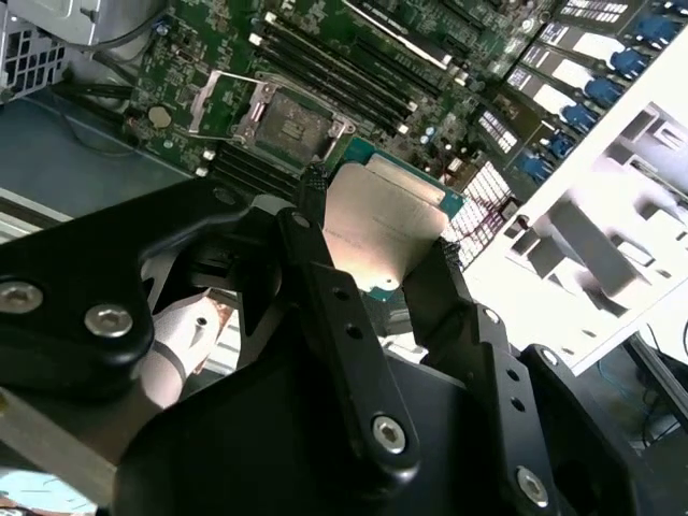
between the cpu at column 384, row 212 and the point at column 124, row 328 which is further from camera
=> The cpu at column 384, row 212
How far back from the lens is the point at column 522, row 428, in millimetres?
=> Around 78 mm
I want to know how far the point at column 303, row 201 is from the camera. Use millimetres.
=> Around 130 mm
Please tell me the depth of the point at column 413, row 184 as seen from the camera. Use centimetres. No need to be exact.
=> Around 14 cm
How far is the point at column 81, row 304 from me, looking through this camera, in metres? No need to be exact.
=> Around 0.06 m
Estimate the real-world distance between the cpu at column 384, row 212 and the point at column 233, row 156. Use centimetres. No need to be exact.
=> Around 31 cm
